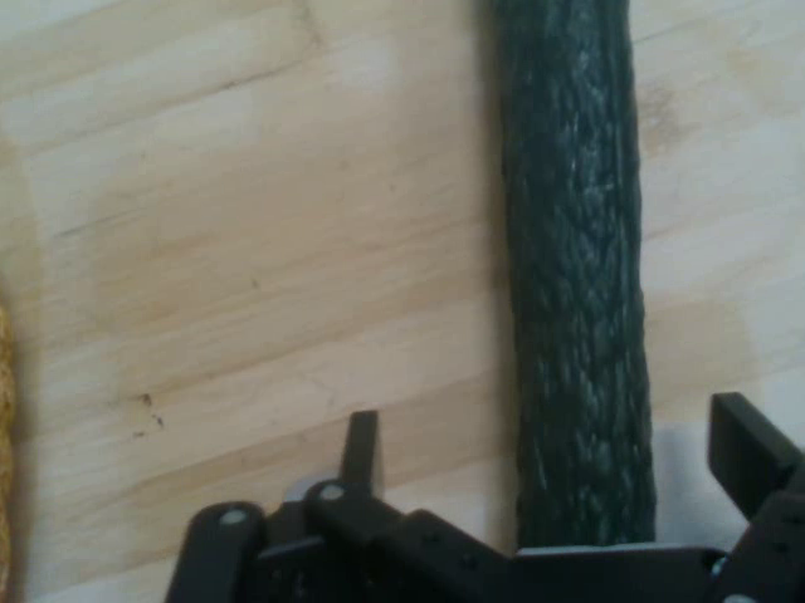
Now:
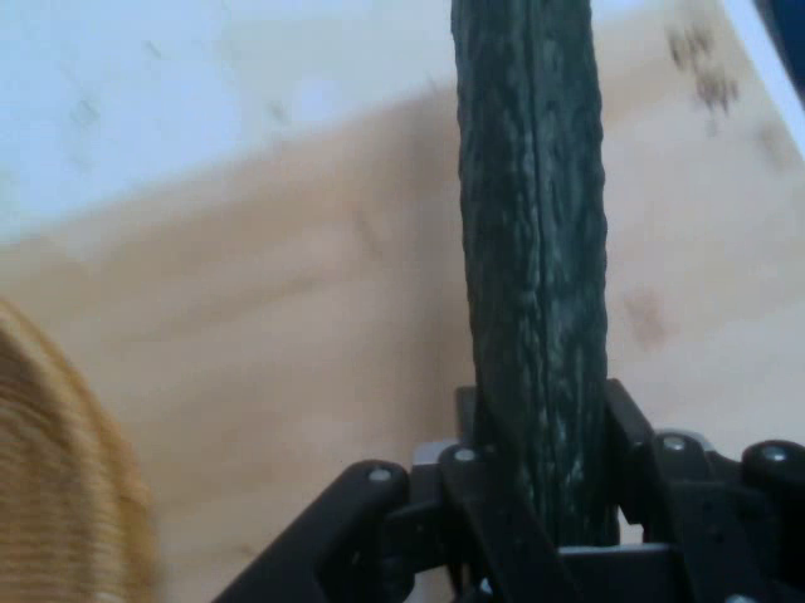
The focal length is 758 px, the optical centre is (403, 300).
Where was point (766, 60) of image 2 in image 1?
out of view
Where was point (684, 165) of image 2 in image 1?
out of view
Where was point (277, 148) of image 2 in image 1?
out of view
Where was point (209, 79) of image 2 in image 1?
out of view
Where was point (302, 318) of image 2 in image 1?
[217, 124]
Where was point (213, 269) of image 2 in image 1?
[106, 65]
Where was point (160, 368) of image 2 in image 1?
[41, 188]
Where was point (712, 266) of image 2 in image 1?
[744, 49]
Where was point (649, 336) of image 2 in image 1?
[658, 138]
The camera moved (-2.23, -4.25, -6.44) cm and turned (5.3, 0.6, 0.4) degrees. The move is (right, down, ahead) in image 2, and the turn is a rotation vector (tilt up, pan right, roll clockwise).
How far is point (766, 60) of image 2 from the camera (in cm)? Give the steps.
In image 1: out of view, so can't triangulate
Estimated depth: about 33.1 cm
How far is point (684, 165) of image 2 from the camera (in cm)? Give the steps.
In image 1: out of view, so can't triangulate
Estimated depth: about 32.2 cm
